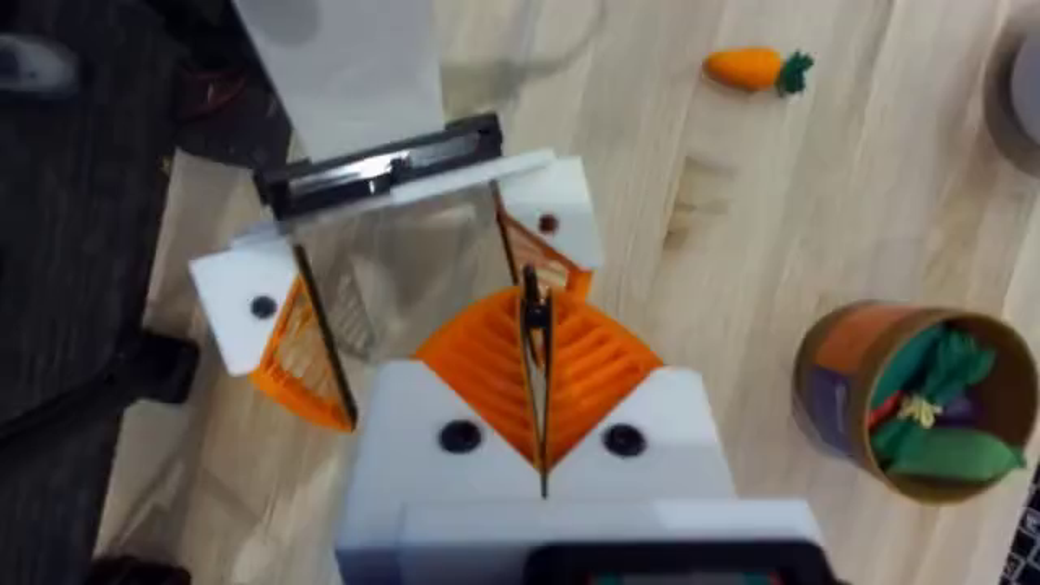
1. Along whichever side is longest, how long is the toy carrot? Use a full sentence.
At its longest, the toy carrot measures roughly 74 mm.
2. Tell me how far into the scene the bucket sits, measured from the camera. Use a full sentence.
The camera depth at the bucket is 443 mm.
